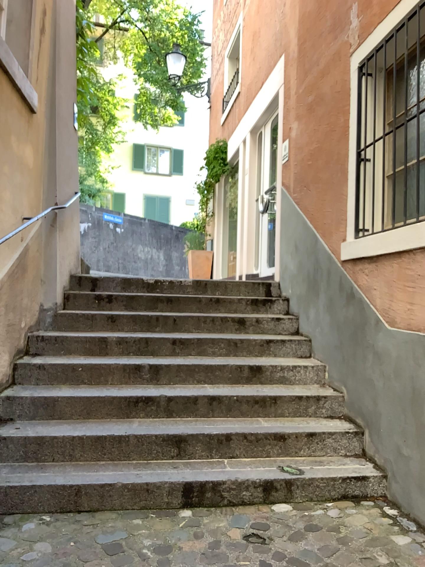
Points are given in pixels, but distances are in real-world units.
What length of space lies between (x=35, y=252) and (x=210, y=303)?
167 cm

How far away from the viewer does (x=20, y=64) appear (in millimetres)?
3445

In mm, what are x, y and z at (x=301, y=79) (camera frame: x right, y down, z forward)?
(834, -1923, 4527)

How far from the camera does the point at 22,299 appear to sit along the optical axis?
336cm

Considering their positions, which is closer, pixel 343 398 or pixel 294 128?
pixel 343 398

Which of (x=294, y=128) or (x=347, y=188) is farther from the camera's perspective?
(x=294, y=128)

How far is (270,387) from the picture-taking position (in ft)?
11.2

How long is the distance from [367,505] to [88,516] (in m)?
1.48

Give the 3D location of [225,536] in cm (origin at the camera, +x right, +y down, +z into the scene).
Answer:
(6, 121, 226)

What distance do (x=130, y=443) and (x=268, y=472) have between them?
0.83 meters

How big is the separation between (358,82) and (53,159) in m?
2.45

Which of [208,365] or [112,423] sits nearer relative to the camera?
[112,423]

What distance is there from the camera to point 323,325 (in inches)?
148

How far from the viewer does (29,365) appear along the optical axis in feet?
11.1

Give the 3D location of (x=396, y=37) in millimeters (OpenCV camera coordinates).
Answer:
(1138, -1519, 2961)

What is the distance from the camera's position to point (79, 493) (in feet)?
8.16

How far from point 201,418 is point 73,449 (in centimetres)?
82

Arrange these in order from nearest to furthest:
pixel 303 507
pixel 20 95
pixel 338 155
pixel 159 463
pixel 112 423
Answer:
pixel 303 507, pixel 159 463, pixel 112 423, pixel 20 95, pixel 338 155

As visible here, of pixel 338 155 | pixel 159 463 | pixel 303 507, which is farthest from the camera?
pixel 338 155

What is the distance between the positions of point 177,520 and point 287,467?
0.72 m

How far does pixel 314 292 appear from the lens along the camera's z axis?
156 inches

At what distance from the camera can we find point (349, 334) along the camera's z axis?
3.29 m

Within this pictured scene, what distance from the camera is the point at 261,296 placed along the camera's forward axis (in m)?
4.75
